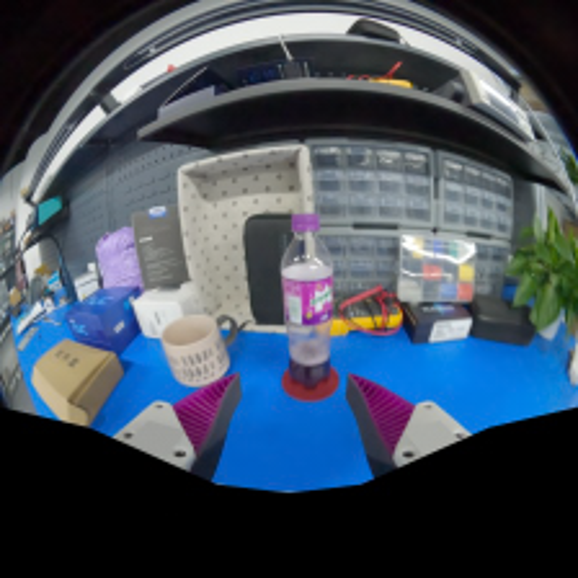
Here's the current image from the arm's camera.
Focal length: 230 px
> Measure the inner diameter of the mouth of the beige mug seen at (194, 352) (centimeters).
9
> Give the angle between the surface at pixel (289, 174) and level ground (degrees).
89
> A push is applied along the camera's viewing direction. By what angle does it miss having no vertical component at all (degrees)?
24
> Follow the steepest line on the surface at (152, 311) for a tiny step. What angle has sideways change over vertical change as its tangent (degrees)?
2
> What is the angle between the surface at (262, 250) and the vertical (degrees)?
1
